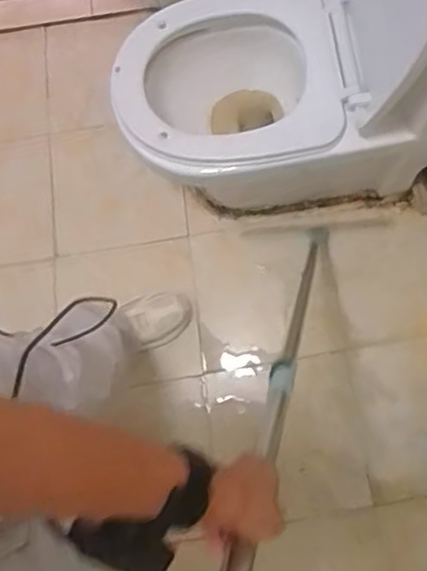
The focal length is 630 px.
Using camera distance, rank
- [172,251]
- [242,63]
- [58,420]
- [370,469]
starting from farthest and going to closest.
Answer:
[172,251] → [370,469] → [242,63] → [58,420]

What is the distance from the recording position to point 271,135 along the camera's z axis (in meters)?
1.00

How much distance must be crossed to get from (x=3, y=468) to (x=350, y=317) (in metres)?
1.06

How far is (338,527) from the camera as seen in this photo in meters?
1.26

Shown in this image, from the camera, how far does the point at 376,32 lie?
39.99 inches

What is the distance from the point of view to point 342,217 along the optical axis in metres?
1.36

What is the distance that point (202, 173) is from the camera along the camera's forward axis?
102.5 centimetres

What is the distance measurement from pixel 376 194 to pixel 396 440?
19.94 inches

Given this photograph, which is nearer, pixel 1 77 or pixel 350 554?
pixel 350 554

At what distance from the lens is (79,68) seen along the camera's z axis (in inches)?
59.23

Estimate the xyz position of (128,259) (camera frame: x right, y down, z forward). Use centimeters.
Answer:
(-18.1, -6.4, 141.0)

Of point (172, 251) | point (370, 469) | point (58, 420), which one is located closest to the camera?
point (58, 420)

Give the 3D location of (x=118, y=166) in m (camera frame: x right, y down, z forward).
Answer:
(-0.215, -0.277, 1.451)

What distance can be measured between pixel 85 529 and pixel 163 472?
7.5 centimetres

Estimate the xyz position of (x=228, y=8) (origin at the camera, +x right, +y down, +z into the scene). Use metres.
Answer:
(0.025, -0.481, 1.038)

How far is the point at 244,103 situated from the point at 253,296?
1.352 feet

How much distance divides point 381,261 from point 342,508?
0.49 meters

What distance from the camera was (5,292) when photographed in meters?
1.40

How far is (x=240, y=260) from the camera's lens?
1378 mm

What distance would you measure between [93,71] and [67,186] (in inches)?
11.32

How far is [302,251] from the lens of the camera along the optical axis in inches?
53.37
